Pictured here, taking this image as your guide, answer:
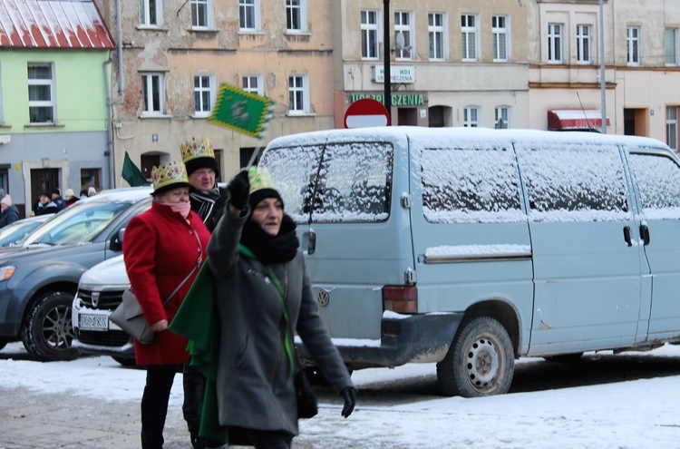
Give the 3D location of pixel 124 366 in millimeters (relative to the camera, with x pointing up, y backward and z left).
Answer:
(-1387, -13195, 2098)

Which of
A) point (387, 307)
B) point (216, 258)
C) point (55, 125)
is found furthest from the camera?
point (55, 125)

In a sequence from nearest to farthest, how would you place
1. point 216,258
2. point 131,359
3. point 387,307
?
point 216,258 → point 387,307 → point 131,359

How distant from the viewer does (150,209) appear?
303 inches

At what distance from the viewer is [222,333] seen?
5.78 metres

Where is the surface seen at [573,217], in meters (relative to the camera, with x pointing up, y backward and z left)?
(0.06, -10.91, -1.88)

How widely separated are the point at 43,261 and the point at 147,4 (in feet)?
102

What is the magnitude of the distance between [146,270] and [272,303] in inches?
75.3

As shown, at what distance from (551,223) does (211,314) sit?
213 inches

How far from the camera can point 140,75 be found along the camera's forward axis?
4428 centimetres

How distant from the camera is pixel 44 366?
12.9 m

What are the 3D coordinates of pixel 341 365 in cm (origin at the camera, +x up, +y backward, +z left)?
(-61, -587, -1)

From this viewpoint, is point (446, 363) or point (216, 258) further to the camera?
point (446, 363)

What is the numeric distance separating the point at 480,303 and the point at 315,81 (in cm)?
3872

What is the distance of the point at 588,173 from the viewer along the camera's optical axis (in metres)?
11.2

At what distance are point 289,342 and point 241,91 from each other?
2.31m

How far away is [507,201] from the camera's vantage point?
1050 centimetres

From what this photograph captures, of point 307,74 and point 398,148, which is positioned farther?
point 307,74

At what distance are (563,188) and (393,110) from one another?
39.3 meters

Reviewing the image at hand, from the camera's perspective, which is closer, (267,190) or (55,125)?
(267,190)

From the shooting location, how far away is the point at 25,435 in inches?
344

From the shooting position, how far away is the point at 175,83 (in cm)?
4522

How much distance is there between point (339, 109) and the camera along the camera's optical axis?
48844mm
